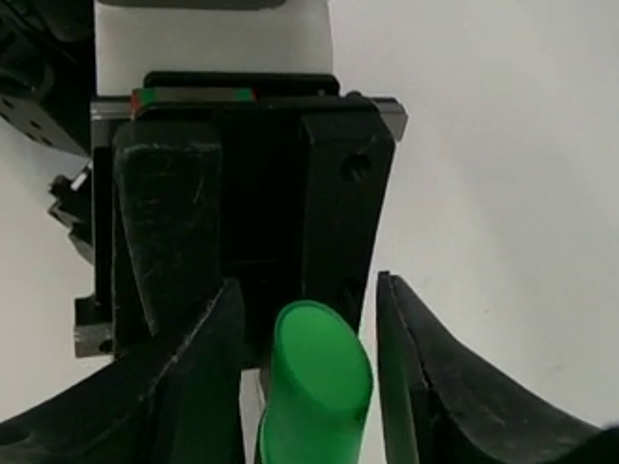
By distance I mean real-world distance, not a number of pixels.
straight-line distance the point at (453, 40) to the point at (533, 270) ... 0.24 metres
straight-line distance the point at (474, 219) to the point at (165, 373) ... 0.44 metres
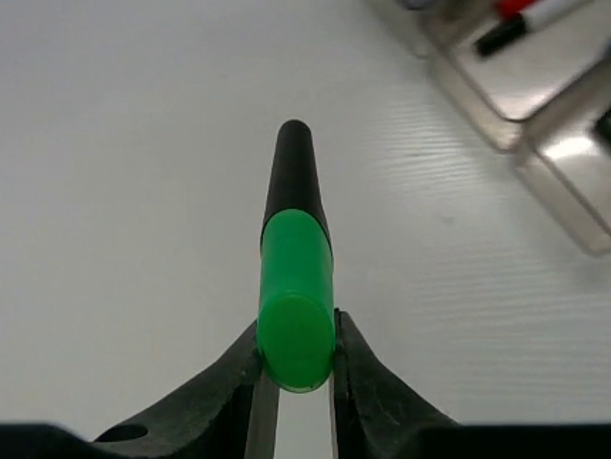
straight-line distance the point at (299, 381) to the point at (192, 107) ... 0.30 metres
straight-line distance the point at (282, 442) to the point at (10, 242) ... 0.24 metres
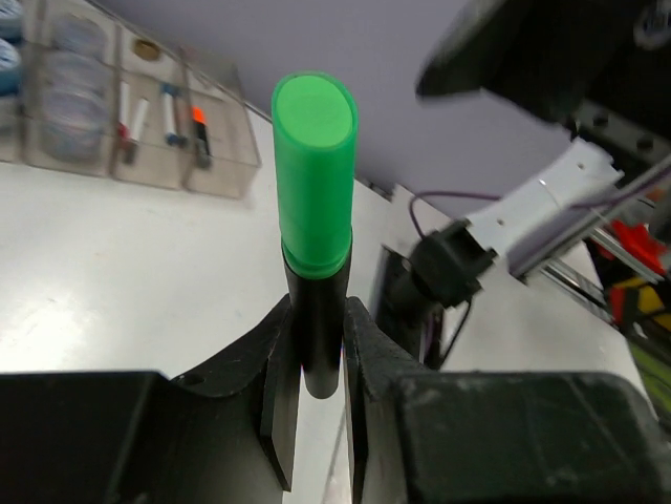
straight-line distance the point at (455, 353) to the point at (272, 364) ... 0.53 metres
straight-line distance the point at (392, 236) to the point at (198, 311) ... 0.35 metres
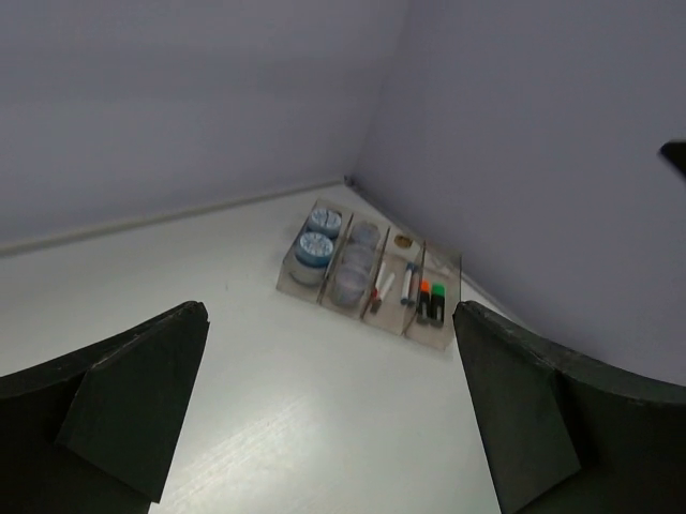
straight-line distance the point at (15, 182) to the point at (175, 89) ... 0.27 metres
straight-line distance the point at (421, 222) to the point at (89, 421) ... 0.96 metres
